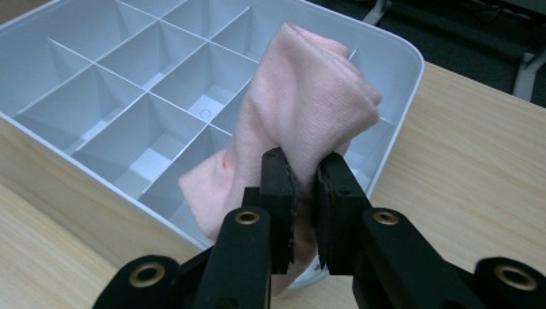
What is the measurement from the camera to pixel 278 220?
0.237 ft

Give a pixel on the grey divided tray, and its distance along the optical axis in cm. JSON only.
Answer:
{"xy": [124, 66], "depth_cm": 28.1}

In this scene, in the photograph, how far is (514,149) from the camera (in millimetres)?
296

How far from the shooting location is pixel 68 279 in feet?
0.687

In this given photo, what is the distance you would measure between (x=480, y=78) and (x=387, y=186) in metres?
1.325

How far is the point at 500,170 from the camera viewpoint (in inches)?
11.05

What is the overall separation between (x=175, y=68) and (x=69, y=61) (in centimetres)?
10.1

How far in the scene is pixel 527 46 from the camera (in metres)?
1.398

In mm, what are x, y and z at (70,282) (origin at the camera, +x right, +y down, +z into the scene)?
(-144, 92, 209)

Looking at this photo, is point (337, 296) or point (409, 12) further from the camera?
point (409, 12)

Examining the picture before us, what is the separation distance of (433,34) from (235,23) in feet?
4.767

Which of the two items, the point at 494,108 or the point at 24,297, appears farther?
the point at 494,108

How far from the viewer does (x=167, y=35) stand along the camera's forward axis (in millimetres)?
301

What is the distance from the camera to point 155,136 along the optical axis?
0.270 meters

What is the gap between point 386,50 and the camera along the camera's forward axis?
26.5cm

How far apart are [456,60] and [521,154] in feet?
4.114

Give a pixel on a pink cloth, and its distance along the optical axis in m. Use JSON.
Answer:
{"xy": [306, 99], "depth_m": 0.082}

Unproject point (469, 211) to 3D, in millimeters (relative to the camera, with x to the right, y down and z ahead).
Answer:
(173, 50, 255)

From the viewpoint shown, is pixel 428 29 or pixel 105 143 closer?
pixel 105 143
